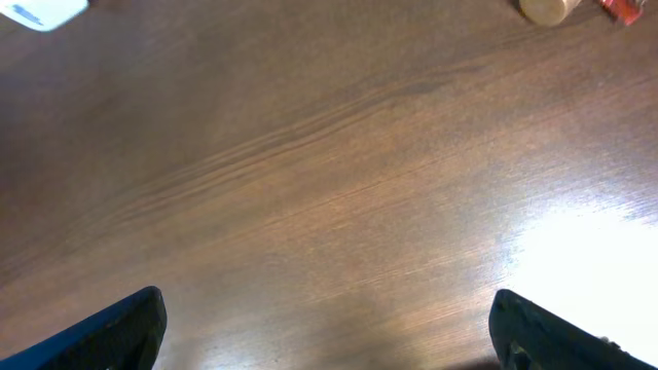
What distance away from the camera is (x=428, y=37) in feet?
1.189

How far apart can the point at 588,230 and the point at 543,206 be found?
0.165 ft

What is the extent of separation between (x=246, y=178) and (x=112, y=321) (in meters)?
0.342

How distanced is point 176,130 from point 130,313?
0.387 meters

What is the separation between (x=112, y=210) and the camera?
44.8 centimetres

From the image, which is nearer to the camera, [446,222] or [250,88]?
[446,222]

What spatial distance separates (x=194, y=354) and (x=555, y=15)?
56.3cm

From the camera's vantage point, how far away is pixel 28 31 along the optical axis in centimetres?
45.8

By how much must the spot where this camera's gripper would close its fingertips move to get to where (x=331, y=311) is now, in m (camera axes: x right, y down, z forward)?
(0.007, 0.118, 0.303)

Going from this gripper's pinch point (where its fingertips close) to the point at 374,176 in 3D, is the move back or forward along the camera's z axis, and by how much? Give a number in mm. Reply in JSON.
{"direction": "forward", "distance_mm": 286}

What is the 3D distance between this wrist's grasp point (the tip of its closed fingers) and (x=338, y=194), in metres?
0.296

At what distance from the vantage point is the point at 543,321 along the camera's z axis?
74mm

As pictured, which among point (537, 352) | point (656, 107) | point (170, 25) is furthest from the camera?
point (170, 25)

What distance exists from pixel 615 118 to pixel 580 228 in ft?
0.382

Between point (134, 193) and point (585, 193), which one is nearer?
point (585, 193)

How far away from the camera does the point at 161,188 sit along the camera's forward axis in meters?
0.432

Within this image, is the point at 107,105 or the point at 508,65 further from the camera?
the point at 107,105

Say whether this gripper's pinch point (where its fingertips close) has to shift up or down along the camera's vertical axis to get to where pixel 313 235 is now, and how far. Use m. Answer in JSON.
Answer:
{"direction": "down", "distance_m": 0.027}

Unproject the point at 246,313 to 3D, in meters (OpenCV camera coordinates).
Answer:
(-0.100, 0.164, 0.418)

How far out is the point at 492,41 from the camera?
0.351 m

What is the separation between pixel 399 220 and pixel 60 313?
0.494 m

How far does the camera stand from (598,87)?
33.5 cm

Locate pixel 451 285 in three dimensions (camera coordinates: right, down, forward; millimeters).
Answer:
(140, 113, 371)

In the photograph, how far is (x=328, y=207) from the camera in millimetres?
392

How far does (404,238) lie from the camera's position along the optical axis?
37.8 cm

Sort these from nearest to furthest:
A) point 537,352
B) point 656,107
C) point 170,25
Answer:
point 537,352, point 656,107, point 170,25

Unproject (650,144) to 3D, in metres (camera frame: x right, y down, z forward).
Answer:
(0.323, -0.039, 0.330)
